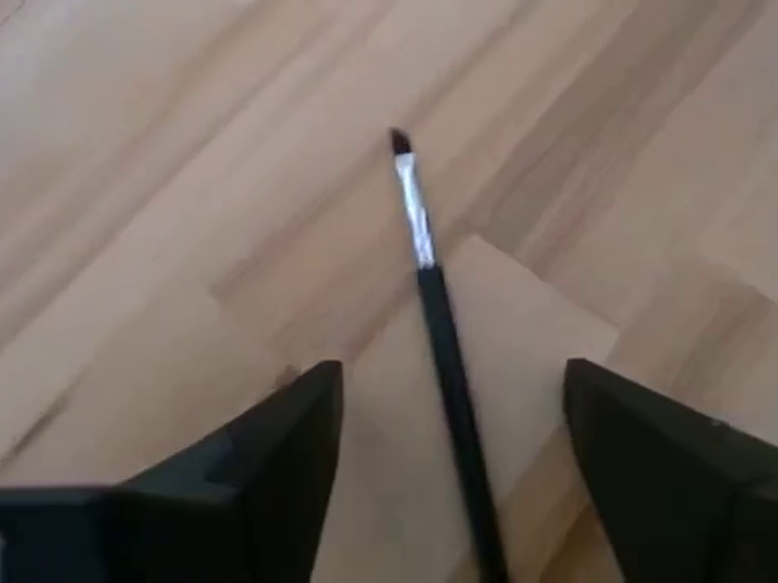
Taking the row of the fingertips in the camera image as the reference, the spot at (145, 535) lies below it.
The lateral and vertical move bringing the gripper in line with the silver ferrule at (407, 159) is 1.1 centimeters left and 4.2 centimeters up.
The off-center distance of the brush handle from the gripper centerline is 0.3 centimeters right.
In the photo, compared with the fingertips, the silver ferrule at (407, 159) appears higher.
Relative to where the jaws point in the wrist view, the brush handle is 1.7 centimeters down.
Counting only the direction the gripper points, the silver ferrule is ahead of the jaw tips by 4.5 centimeters.
